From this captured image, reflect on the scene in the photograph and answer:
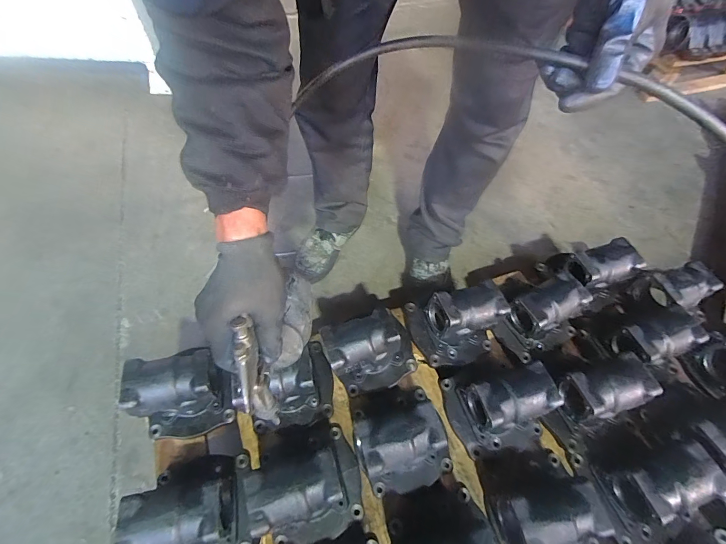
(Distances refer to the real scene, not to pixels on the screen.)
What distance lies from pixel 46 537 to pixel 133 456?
165mm

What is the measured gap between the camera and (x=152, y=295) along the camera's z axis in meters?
0.843

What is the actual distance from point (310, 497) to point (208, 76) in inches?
20.00

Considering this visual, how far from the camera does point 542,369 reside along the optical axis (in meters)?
0.561

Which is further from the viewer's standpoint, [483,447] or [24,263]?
[24,263]

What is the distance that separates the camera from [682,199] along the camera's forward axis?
42.83 inches

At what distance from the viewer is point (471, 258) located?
92.8cm

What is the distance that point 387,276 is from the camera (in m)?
0.880

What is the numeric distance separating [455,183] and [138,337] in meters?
0.760

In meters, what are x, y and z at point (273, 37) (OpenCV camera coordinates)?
(-0.084, -0.218, 0.326)

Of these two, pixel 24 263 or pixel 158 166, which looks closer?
pixel 24 263

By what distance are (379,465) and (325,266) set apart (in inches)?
18.82

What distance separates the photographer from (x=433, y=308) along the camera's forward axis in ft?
2.131

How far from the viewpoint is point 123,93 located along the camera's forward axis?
121.0 cm

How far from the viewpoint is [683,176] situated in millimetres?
1160

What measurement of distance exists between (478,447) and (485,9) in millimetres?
634

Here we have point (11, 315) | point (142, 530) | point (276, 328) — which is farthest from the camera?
point (11, 315)

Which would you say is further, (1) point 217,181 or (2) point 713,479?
(2) point 713,479

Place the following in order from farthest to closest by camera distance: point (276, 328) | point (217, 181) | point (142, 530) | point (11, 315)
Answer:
point (11, 315)
point (142, 530)
point (276, 328)
point (217, 181)

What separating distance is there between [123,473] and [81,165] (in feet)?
3.084

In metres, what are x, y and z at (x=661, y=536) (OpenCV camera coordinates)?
(0.450, 0.399, 0.527)

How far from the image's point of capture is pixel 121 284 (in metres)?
0.854

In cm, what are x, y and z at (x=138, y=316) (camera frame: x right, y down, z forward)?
(-52.2, 10.5, 81.3)
